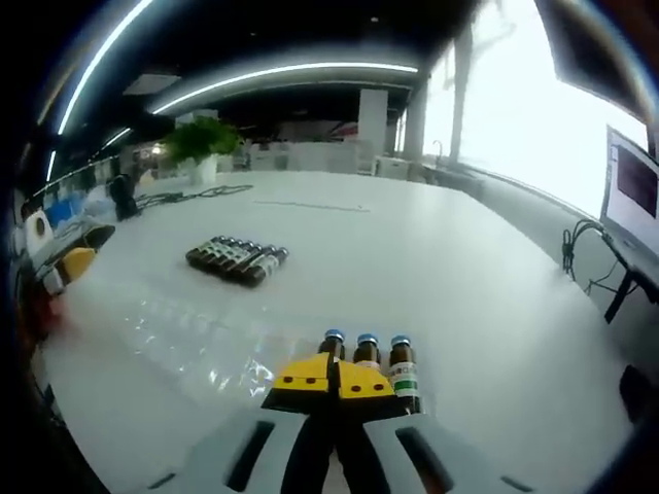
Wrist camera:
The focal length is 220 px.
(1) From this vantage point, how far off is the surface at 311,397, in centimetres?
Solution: 6.9 centimetres
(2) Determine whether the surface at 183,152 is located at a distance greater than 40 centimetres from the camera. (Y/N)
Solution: Y
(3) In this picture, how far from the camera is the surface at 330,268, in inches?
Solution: 10.2 inches
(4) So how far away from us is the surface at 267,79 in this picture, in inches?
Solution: 123.8 inches
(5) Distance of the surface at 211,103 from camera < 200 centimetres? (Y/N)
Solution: N
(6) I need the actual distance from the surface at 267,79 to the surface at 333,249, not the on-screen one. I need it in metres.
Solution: 4.759 metres
